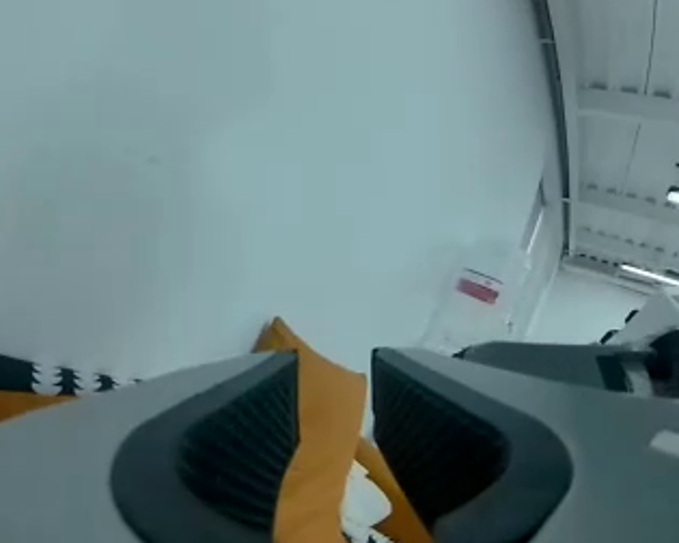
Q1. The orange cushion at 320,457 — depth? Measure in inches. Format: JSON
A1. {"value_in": 29.6}

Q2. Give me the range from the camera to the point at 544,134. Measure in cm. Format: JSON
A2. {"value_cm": 216.4}

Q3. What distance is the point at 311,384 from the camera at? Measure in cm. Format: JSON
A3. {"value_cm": 76.8}

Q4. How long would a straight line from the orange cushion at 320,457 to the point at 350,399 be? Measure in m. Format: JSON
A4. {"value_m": 0.175}

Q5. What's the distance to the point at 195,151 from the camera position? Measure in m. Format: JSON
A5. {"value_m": 0.495}

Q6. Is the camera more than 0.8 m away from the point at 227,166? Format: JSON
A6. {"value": false}

